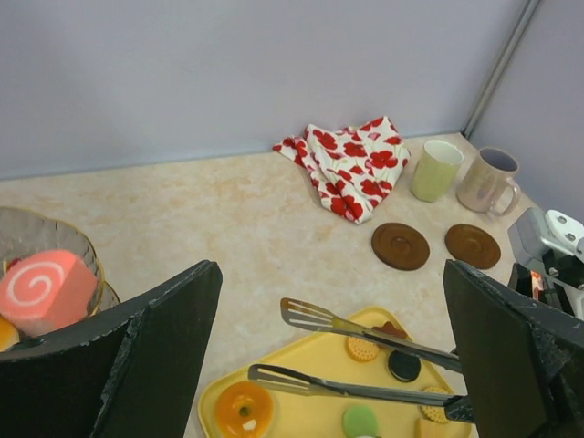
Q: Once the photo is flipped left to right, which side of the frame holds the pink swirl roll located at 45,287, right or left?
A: right
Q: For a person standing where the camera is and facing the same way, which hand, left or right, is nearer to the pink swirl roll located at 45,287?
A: left
